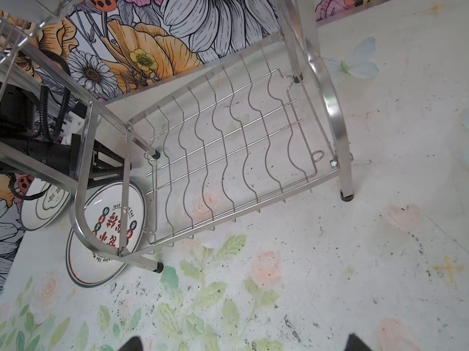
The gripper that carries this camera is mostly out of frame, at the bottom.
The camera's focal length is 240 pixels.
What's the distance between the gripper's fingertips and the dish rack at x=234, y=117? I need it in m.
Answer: About 0.409m
